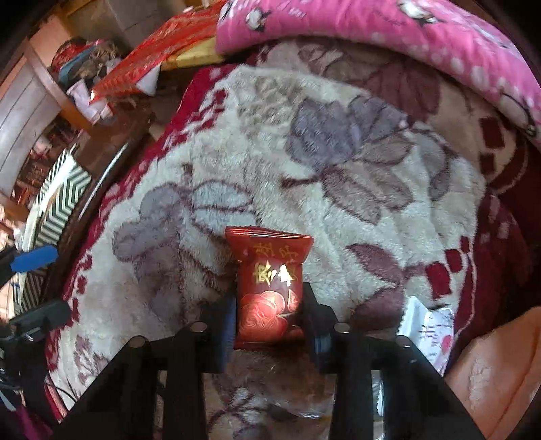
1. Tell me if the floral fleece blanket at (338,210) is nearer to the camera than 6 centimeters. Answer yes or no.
No
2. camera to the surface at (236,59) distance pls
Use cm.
26.5 centimeters
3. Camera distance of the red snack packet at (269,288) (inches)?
4.0 inches
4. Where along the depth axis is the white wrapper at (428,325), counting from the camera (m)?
0.075 meters
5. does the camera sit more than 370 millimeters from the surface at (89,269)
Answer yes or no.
No
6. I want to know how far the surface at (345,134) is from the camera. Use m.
0.157 meters
